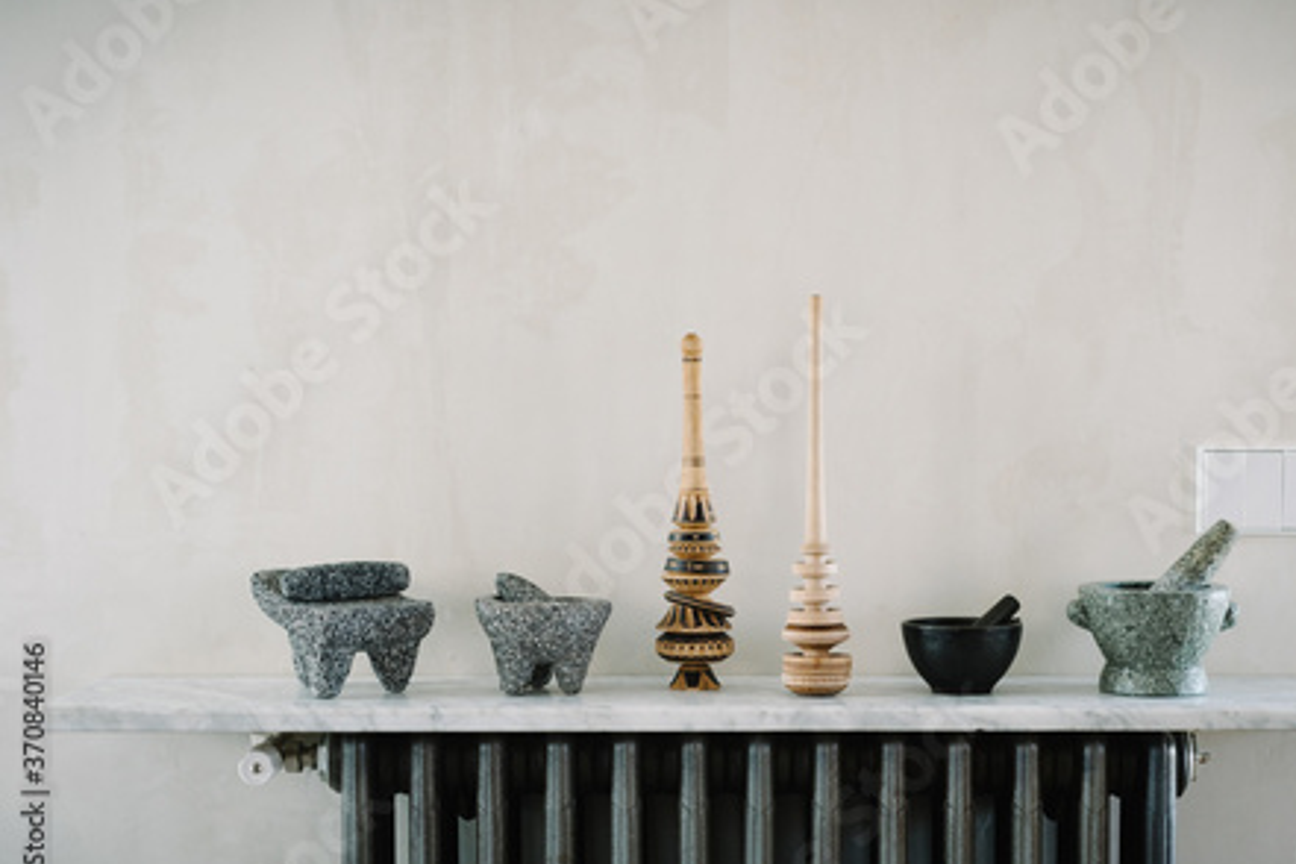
> is the carved wooden finial at 695,556 thinner than 0.028m across
Answer in JSON.
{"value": false}
> Tell me the distance between the speckled granite mortar at 345,621 and the carved wooden finial at 695,556. Measure in meters. Roughly is fine. Answer in JSON.
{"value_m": 0.3}
> The small black bowl at 959,653: how long? Measure in meters. Roughly is fine. Answer in JSON.
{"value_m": 0.1}
